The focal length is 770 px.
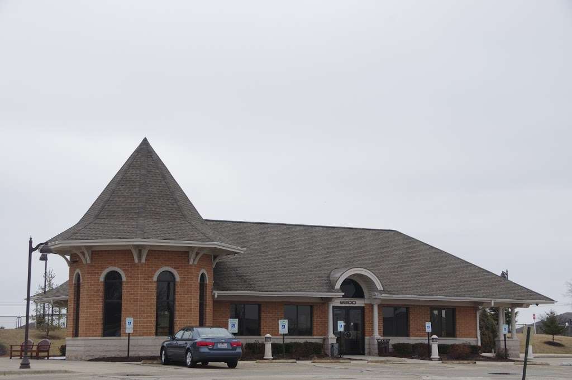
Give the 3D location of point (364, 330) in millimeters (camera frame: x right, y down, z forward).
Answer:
(3652, 6551, 35781)

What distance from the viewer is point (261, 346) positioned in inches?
1267

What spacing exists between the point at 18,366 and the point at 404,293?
17589 mm

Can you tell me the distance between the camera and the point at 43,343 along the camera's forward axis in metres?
32.0

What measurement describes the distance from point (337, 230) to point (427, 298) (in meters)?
7.91

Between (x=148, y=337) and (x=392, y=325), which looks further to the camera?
(x=392, y=325)

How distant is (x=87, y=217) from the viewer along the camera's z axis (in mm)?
31703

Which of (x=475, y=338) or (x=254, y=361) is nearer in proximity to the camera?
(x=254, y=361)

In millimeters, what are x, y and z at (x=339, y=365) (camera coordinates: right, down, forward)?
(1926, 6266, 27469)

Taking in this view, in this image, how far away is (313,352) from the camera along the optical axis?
108 ft

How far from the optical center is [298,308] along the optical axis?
3466 cm

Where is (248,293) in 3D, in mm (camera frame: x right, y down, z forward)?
(-1560, 4362, 32281)

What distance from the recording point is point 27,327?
24797 millimetres

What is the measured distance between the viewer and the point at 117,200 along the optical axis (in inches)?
1228

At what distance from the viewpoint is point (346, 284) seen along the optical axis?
3591 cm

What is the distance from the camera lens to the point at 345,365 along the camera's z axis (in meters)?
27.5

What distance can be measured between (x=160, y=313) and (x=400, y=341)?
40.2 feet

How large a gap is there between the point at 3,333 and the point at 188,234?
25.1 m

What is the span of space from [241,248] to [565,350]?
30947 mm

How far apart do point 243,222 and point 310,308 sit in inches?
270
